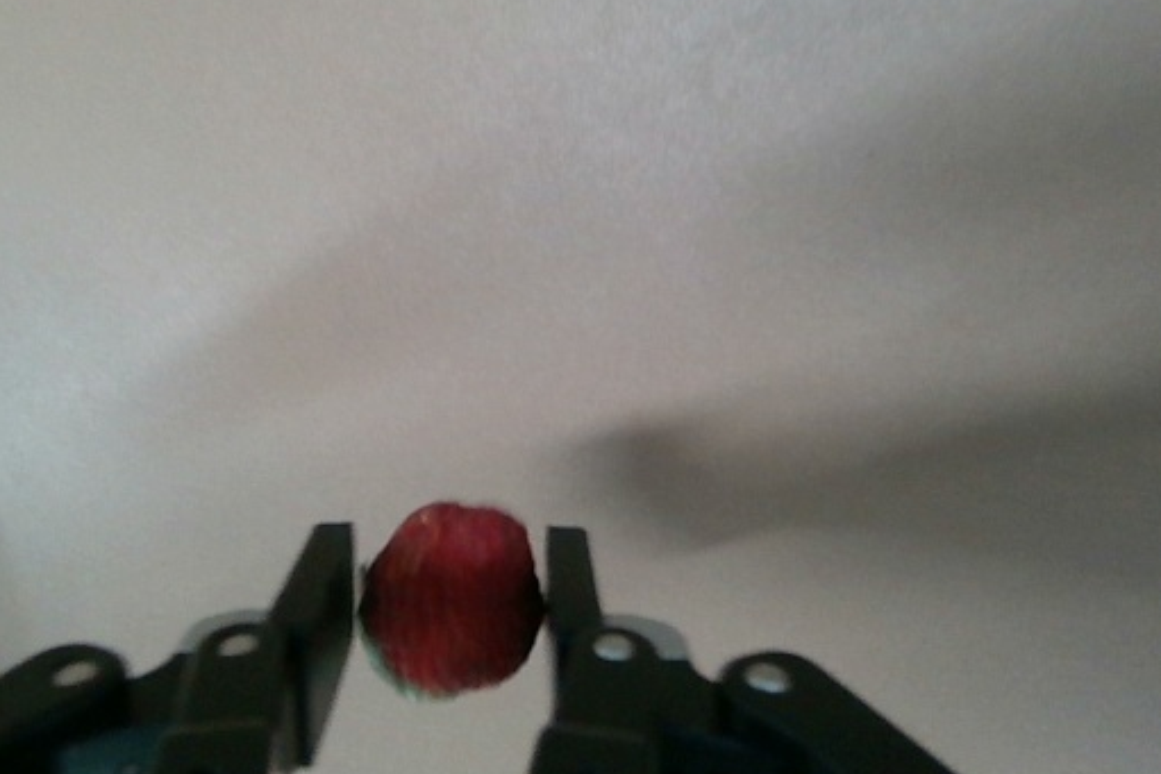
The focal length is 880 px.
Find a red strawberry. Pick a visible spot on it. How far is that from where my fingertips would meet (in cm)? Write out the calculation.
Where the fingertips would meet: at (452, 577), depth ≈ 16.4 cm
Red strawberry: at (450, 607), depth ≈ 14.5 cm
Ahead = object depth - fingertip depth = 14.5 - 16.4 = -1.9 cm
Right of the fingertips ≈ 0.1 cm
Down from the fingertips ≈ -0.2 cm
Total distance = √(ahead² + right² + down²) = √((-1.9)² + 0.1² + (-0.2)²) = 1.9 cm
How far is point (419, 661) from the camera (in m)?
0.145
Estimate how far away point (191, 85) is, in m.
0.237
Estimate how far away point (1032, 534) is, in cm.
16.7
